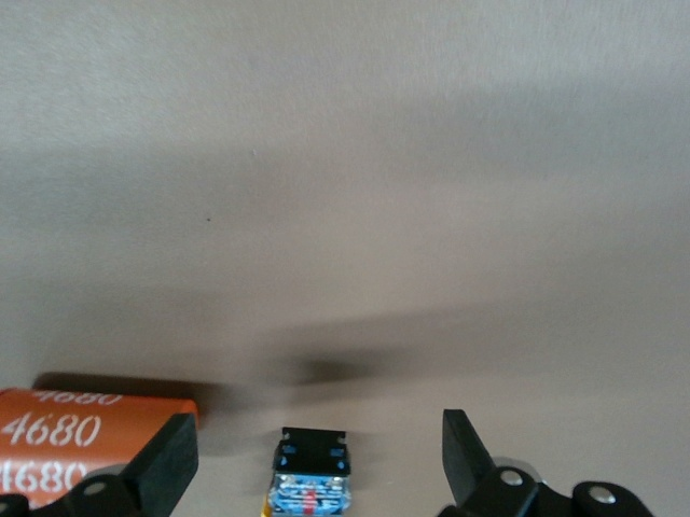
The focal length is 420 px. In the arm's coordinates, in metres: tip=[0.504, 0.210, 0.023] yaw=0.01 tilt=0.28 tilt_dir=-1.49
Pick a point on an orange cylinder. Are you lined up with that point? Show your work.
Orange cylinder: at (60, 436)
Where the gripper would land: (324, 370)
Offset right in the picture ≈ -0.106 m
Offset up in the picture ≈ -0.006 m
Picture right, in the arm's axes = (cos(yaw), sin(yaw)) = (cos(0.01), sin(0.01)) = (1.000, 0.010)
Picture up, in the arm's axes = (-sin(yaw), cos(yaw)) = (-0.010, 1.000)
Move = offset right × picture right + offset up × picture up = -0.106 × (1.000, 0.010) + (-0.006) × (-0.010, 1.000) = (-0.106, -0.007) m
New position = tip + move = (0.504, 0.210) + (-0.106, -0.007) = (0.398, 0.203) m
Length of the move = √((-0.106)² + (-0.007)²) = 0.106 m
Lined up (within 0.02 m)? 0.106 ≥ 0.02, so no
